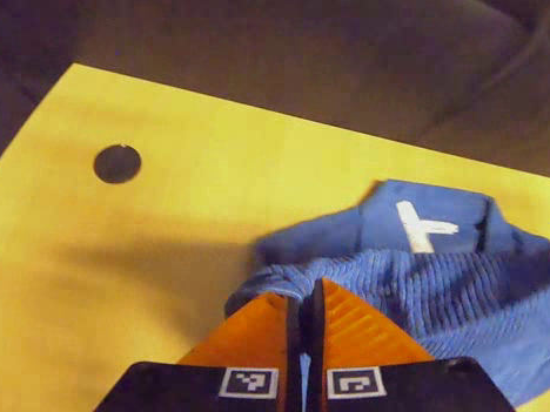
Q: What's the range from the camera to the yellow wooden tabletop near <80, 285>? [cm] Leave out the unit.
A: 36.6
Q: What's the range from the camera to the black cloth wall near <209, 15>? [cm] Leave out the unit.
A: 30.4
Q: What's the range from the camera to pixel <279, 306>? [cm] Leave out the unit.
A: 12.6
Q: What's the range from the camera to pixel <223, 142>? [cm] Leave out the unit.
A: 44.5
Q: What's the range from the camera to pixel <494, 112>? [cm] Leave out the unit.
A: 37.1
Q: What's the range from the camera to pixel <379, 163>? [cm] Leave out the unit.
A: 46.7
